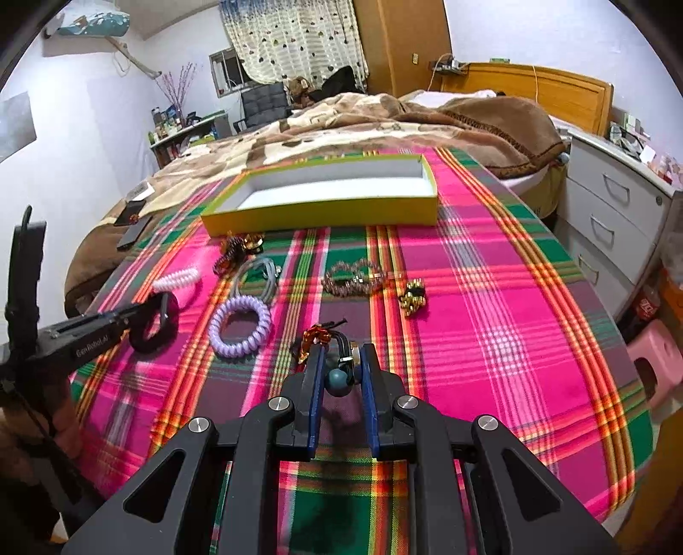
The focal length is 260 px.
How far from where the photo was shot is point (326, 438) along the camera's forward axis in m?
0.122

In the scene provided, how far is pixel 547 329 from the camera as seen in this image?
0.142 meters

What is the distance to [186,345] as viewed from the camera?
18.3 centimetres

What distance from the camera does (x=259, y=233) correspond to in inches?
11.45

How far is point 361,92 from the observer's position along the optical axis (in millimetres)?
2112

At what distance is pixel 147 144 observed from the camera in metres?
1.717

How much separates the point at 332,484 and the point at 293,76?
290.0 centimetres

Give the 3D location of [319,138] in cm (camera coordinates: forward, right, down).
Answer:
(82.2, -7.0, -52.0)

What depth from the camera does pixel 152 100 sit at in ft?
5.428

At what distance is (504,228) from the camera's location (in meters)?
0.233

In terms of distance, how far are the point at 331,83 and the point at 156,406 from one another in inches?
108.96

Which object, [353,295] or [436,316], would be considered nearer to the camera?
[436,316]

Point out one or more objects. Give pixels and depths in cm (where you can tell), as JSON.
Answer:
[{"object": "charm tie", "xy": [341, 363]}, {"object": "yellow box", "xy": [324, 213], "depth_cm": 26.2}]

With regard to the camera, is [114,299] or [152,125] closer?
[114,299]

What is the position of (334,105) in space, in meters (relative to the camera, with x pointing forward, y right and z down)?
(1.240, -0.033, -1.028)

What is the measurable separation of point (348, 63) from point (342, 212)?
270.1cm

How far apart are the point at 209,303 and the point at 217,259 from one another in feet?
0.237

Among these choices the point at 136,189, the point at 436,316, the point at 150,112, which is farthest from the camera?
the point at 150,112
